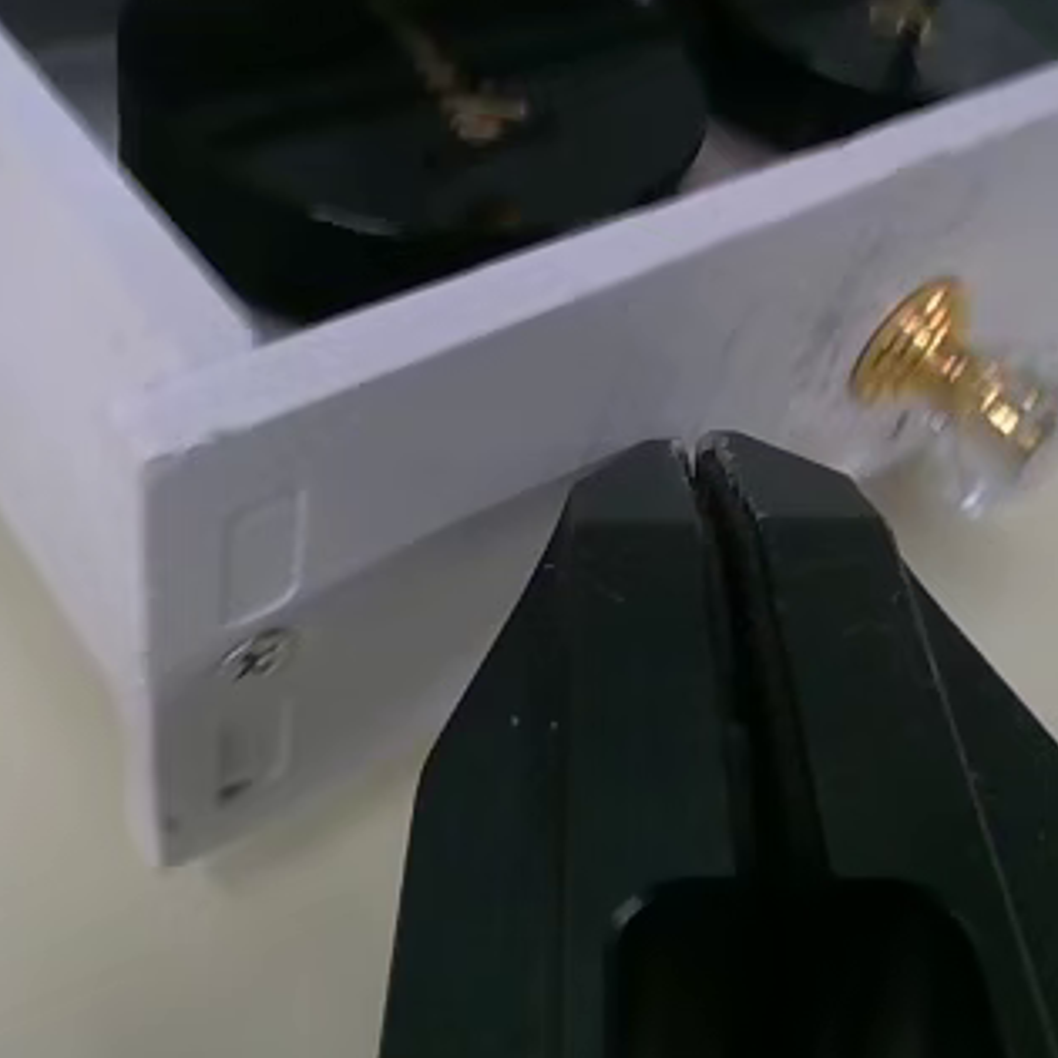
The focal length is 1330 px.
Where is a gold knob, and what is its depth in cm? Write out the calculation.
Position in the image: (921, 357)
Edges: (886, 319), (1026, 459)
Size in the image = √((1026 - 886)² + (459 - 319)²) = 198 px
Actual size ≈ 1.7 cm
Depth = focal length · actual size / size in the image = 1330 · 1.7 / 198 = 11.4 cm
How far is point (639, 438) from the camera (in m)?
0.099
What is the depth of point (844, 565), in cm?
7.5
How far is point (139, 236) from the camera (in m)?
0.079
